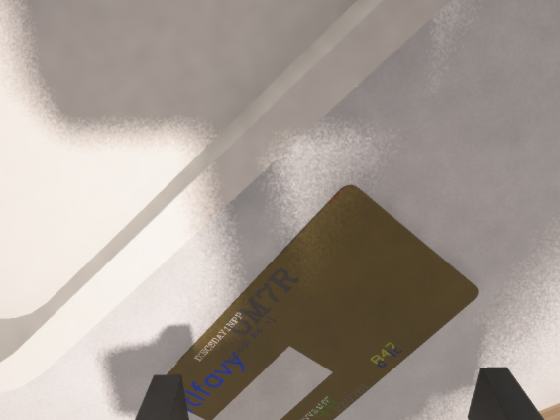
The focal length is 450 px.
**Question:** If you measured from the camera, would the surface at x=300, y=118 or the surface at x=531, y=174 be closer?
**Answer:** surface at x=300, y=118

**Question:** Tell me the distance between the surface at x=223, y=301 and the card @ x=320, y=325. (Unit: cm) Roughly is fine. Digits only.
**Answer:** 3

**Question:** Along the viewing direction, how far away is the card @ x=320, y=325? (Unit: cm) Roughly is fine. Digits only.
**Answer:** 13

